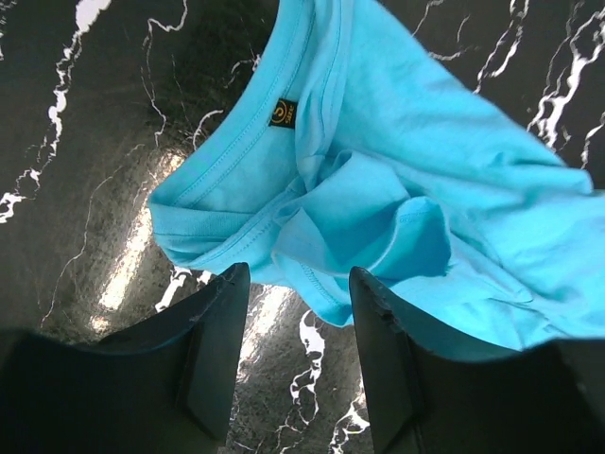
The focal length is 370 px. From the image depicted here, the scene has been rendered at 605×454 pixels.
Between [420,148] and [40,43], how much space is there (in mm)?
228

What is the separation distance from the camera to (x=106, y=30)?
20.4 centimetres

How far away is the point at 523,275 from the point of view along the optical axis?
24.8 centimetres

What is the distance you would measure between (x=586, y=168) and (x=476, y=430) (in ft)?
0.958

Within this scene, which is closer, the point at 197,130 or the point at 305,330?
the point at 197,130

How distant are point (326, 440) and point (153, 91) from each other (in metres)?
0.268

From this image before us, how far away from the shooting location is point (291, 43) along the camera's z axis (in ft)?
0.715

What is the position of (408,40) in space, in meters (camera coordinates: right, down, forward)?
(0.063, -0.115, 0.220)

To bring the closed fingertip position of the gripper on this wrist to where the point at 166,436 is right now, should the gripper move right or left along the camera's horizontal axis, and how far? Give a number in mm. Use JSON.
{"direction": "left", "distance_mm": 24}

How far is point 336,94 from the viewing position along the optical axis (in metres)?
0.213

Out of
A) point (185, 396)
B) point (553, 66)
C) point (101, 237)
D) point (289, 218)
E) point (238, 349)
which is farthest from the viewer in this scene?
point (553, 66)

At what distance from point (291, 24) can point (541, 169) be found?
0.609 ft

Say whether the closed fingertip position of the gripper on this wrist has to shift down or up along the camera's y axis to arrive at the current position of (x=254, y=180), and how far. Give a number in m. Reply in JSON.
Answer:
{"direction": "up", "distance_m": 0.050}

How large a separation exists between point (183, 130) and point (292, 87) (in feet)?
0.230

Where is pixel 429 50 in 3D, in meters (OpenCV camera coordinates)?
(0.081, -0.115, 0.234)

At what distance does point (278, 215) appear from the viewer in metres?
0.211

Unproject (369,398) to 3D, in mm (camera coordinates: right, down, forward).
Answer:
(20, 53, 115)

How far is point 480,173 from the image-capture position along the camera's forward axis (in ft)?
0.797

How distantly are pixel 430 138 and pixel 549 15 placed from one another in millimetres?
118

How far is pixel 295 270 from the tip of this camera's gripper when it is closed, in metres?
0.058

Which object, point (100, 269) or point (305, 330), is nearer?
point (100, 269)

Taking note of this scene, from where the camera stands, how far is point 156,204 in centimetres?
20.6

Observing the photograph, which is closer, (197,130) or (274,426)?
(197,130)

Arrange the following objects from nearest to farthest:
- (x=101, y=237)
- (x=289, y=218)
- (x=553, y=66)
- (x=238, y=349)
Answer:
(x=238, y=349) → (x=289, y=218) → (x=101, y=237) → (x=553, y=66)

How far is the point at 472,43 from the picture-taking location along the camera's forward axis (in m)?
0.238

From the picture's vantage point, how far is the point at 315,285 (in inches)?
8.58

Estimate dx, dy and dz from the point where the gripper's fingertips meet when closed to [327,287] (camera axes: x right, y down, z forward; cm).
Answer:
(1.6, 1.4, 7.1)
